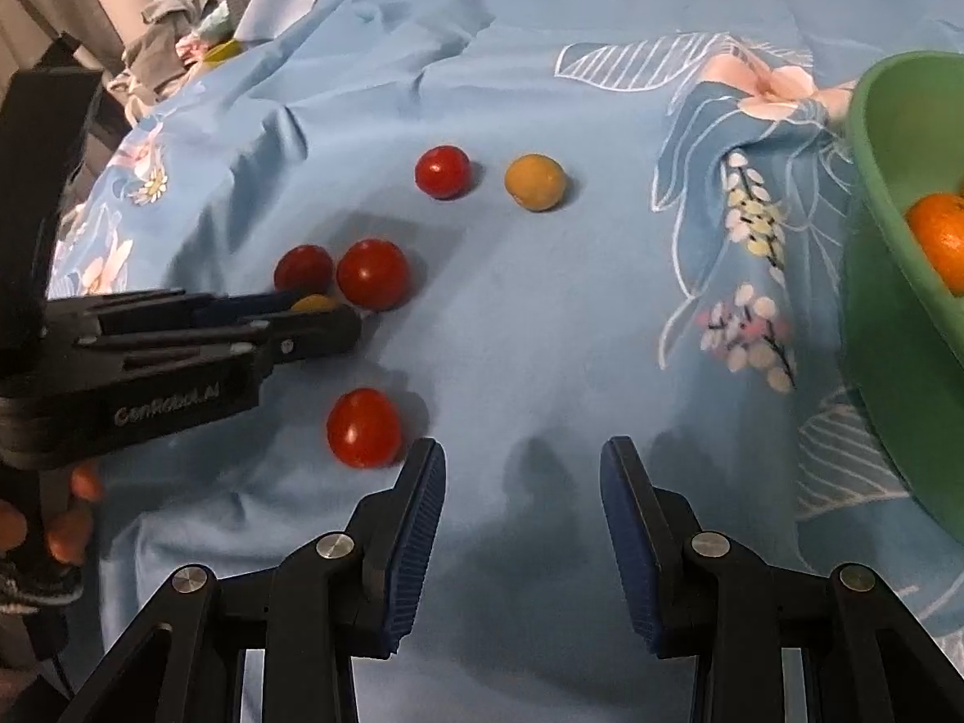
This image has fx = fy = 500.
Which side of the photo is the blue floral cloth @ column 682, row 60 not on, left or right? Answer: Left.
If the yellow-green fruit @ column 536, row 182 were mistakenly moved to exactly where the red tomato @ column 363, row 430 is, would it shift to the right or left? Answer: Left.
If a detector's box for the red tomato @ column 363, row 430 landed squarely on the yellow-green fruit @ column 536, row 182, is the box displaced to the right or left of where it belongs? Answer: Right.
